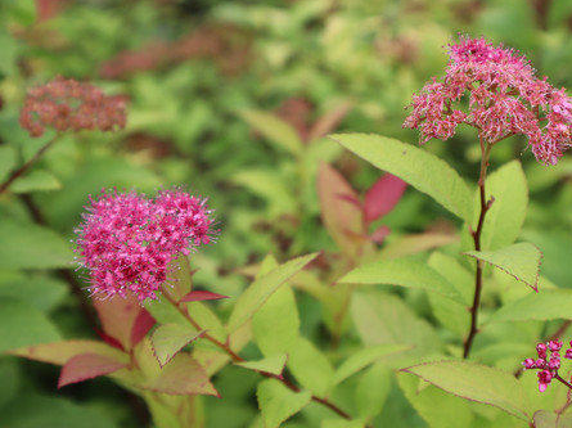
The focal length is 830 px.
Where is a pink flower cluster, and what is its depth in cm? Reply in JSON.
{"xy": [498, 102], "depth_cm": 26.2}
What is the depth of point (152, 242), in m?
0.26
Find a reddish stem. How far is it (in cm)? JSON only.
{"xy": [478, 248], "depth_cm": 27.5}
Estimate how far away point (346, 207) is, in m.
0.37
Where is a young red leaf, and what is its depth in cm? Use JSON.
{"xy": [67, 351], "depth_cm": 29.8}
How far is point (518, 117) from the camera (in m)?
0.26
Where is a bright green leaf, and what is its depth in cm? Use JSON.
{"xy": [413, 169], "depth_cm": 27.4}
